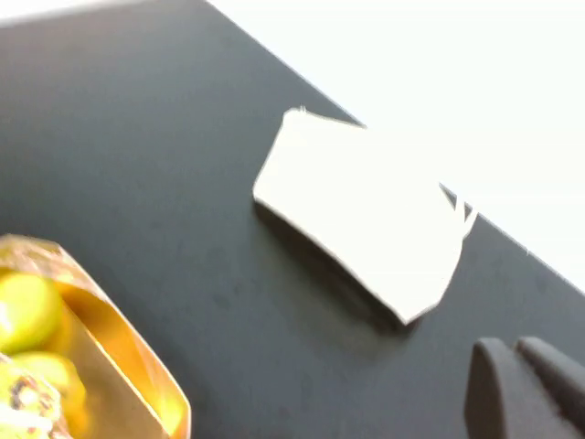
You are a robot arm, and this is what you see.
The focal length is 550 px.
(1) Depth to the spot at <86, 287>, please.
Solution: Its depth is about 38.3 centimetres.
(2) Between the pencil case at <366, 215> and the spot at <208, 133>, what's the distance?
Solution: 19.8 centimetres or so.
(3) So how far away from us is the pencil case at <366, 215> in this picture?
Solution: Its depth is about 49.9 centimetres.
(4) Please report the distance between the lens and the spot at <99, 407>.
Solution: It's 36.6 centimetres away.
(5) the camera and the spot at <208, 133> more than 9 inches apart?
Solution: yes
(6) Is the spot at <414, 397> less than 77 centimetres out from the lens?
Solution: yes
